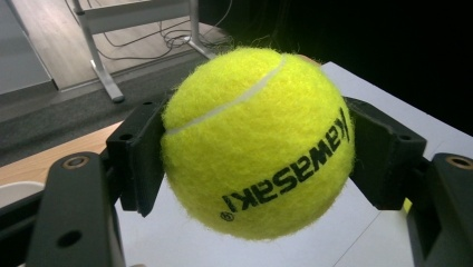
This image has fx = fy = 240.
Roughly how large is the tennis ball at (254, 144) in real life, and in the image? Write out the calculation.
True size ≈ 7.0 cm
Opposite edges: (162, 144), (353, 144)
Size in pixels = 353 - 162 = 191 px
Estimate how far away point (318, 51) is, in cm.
147.4
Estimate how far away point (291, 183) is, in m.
0.076
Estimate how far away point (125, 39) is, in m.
2.080
